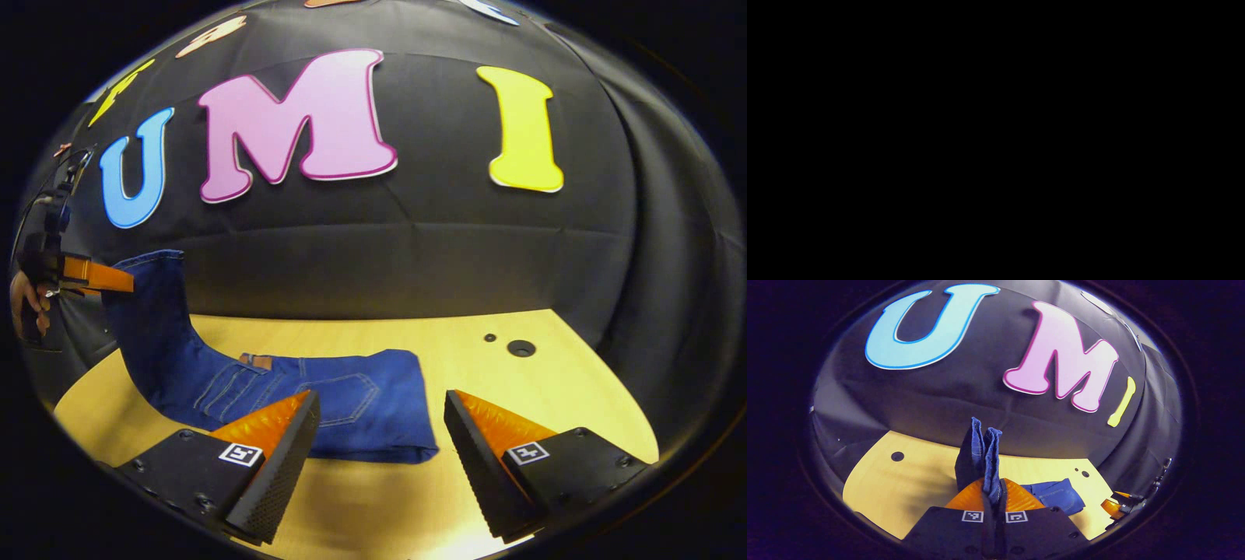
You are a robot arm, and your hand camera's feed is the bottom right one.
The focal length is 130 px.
### Where along the depth axis is the spot at (962, 500), counting from the camera in centimeters? A rough figure will do. Leave out the unit.
8

### Where along the depth axis is the cuffs at (980, 447), counting from the camera in centimeters? A rough figure will do. Leave out the unit.
14

### Where along the depth axis is the spot at (1077, 428), counting from the camera in centimeters? A rough figure will do. Leave out the unit.
38

### Where along the depth axis is the spot at (1077, 465), counting from the camera in centimeters? A rough figure will do. Leave out the unit.
51

### Where along the depth axis is the spot at (945, 346), counting from the camera in centimeters? A rough figure will do. Leave out the unit.
20

### Where along the depth axis is the spot at (970, 384), counting from the camera in centimeters? A rough figure will do. Leave out the unit.
26

### How far away does the spot at (1003, 442) sit from the point where this was shot in centimeters? A rough figure will do. Leave out the unit.
42

